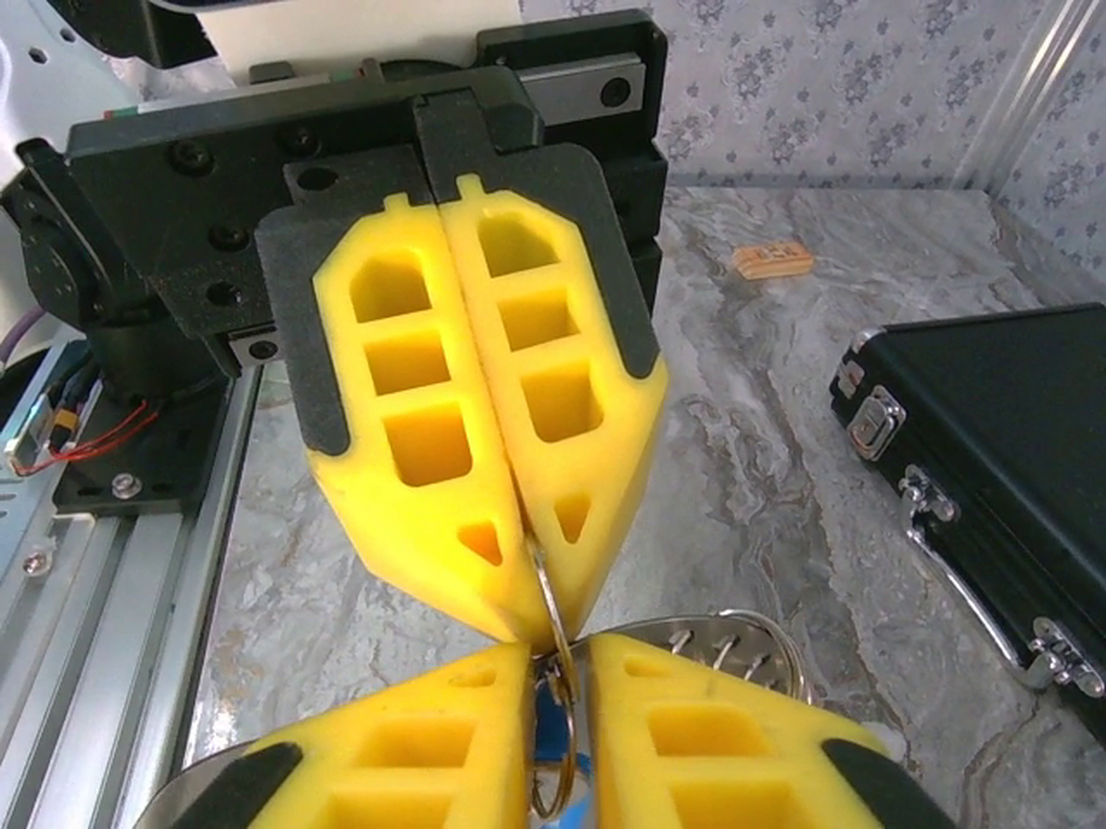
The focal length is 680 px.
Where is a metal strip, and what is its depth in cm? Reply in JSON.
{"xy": [1034, 82], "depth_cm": 67.8}
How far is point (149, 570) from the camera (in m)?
0.324
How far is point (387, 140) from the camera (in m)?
0.111
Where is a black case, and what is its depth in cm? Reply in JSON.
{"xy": [977, 413], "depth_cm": 35.3}
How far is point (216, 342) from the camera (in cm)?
13.7
